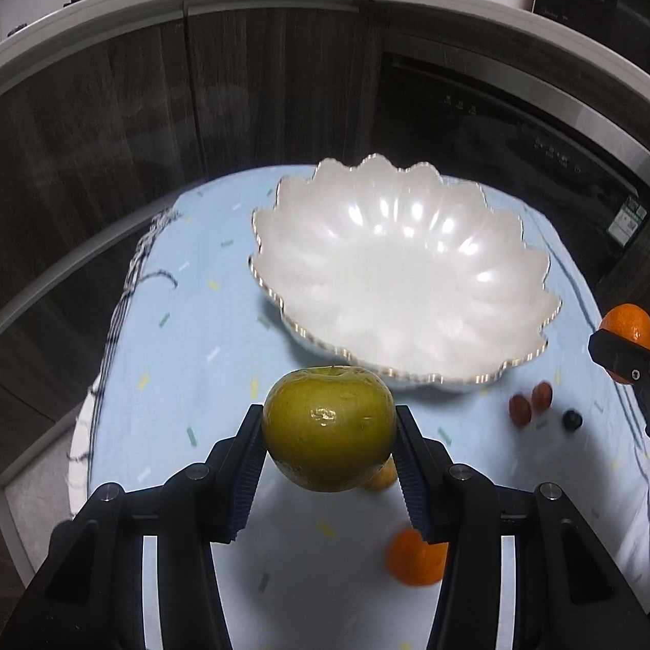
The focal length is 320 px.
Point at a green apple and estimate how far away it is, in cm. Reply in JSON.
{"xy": [327, 426], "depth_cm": 8.9}
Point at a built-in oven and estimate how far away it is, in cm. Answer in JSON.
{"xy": [458, 110], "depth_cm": 43.9}
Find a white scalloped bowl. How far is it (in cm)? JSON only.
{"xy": [387, 269], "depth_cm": 31.2}
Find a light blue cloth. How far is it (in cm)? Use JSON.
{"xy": [202, 346], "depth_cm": 25.6}
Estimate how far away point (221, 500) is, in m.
0.066
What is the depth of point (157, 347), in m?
0.250
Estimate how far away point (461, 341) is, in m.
0.267
